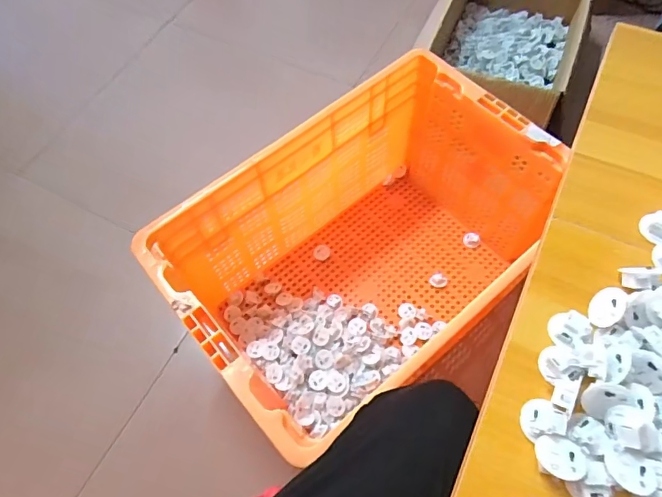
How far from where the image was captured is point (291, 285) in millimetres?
946

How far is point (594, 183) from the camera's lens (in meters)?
0.446

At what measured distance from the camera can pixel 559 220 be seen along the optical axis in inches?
16.92

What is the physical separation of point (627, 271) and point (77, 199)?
4.943 feet

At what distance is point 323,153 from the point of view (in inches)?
32.30

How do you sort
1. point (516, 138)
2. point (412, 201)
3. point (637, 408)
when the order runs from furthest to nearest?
point (412, 201)
point (516, 138)
point (637, 408)

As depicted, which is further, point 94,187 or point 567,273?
point 94,187

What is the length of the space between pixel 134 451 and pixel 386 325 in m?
0.507

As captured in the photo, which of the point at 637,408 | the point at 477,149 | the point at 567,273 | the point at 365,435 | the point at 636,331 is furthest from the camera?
the point at 477,149

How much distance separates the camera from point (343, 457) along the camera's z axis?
0.457 m

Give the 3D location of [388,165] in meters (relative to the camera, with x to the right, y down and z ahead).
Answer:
(0.123, -0.179, 1.011)

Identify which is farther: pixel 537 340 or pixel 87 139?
pixel 87 139

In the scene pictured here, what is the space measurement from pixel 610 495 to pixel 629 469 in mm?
23

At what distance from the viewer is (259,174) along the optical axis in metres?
0.746

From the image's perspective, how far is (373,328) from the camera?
87.1cm

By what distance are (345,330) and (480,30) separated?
34.70 inches

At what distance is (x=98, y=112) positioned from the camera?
1.437m

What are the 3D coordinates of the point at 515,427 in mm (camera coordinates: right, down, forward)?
(135, 131, 344)

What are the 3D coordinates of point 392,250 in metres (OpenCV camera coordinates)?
(0.127, 0.005, 0.975)

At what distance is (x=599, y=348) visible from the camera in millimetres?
350

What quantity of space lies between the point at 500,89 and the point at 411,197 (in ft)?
0.918

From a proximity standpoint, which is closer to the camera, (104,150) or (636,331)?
(636,331)

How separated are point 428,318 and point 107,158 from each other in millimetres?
1191
